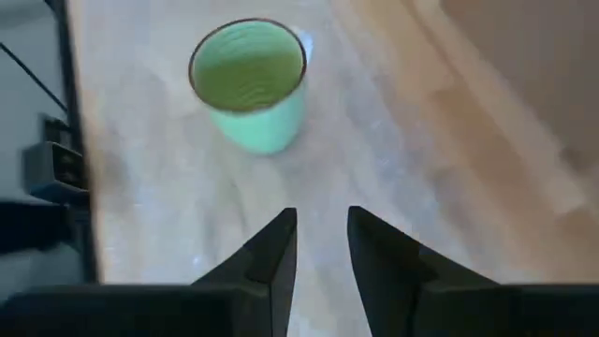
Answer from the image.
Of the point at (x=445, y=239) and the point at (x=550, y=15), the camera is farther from the point at (x=550, y=15).
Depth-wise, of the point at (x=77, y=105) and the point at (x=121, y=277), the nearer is the point at (x=121, y=277).
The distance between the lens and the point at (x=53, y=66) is 38 cm.
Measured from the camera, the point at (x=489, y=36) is 35 cm away.
